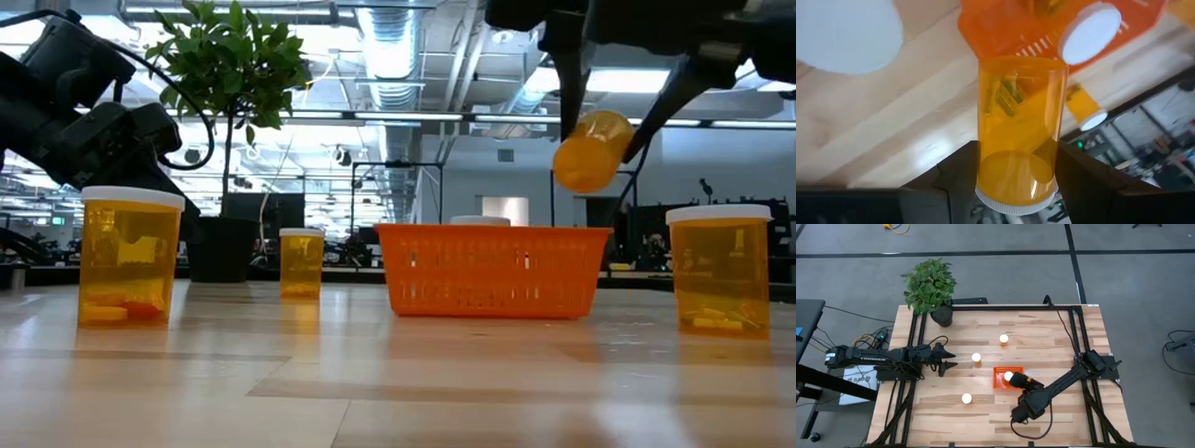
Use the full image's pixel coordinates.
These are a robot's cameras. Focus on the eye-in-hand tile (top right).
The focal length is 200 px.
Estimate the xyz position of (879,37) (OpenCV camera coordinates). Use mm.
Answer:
(-50, -33, 86)

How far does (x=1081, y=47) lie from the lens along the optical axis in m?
0.143

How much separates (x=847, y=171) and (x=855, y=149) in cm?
6.0

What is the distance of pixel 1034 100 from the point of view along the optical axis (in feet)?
0.263

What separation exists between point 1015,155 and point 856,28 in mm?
82

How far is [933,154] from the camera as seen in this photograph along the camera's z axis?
336 mm

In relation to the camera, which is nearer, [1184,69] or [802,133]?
[802,133]

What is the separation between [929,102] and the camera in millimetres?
232

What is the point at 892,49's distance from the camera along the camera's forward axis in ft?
0.305

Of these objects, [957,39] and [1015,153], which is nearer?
[1015,153]

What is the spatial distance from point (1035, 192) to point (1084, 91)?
0.284m

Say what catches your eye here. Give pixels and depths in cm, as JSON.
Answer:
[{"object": "pill bottle", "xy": [1021, 130], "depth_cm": 8.2}]

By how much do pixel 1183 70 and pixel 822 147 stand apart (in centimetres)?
71.0

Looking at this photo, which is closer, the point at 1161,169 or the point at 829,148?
the point at 829,148

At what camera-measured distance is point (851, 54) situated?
8.6 centimetres

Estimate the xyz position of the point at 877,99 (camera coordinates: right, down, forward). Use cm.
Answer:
(-11.8, -1.3, 19.8)

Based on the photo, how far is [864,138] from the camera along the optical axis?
0.237 metres

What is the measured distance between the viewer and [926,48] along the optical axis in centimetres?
17.5
